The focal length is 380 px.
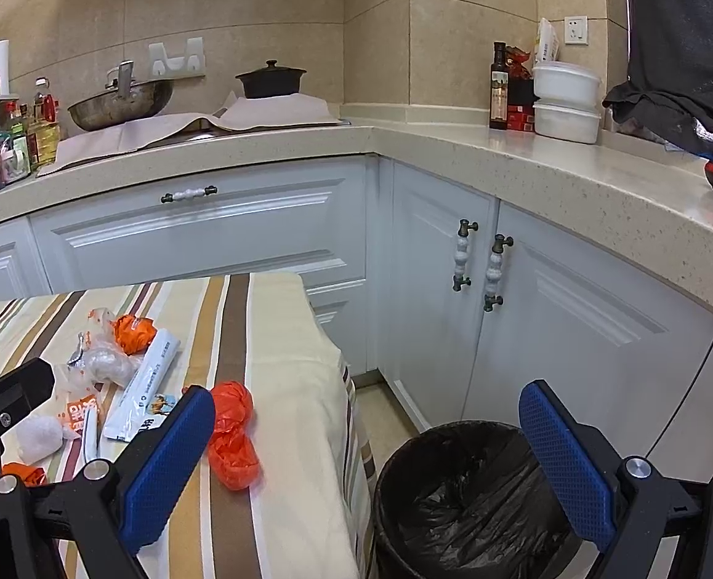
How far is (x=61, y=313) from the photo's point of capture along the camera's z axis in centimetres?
43.5

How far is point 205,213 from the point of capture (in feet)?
2.391

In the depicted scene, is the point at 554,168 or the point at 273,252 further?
the point at 273,252

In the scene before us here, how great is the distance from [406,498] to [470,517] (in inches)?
3.90

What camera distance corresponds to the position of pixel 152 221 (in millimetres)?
691

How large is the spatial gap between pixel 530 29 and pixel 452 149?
75.0 centimetres

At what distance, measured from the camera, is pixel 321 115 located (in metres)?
0.837

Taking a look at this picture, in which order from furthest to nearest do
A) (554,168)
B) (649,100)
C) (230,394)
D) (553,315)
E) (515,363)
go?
1. (649,100)
2. (515,363)
3. (553,315)
4. (554,168)
5. (230,394)

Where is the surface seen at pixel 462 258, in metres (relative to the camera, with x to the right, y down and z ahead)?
(0.156, -0.045, 0.545)

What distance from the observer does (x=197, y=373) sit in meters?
0.341

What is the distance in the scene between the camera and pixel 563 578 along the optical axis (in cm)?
42.2

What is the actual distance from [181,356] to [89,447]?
0.149 metres

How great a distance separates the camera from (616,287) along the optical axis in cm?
32.7

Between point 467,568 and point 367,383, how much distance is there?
77.3 centimetres

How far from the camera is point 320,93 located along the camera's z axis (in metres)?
1.202

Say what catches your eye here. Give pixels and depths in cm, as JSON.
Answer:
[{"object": "table", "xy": [294, 363], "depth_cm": 35.7}, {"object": "bin", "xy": [460, 493], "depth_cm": 49.7}, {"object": "red bag", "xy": [235, 440], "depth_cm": 23.3}]

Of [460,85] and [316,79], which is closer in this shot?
[460,85]

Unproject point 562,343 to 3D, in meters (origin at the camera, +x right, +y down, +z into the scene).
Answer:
(0.256, 0.068, 0.419)
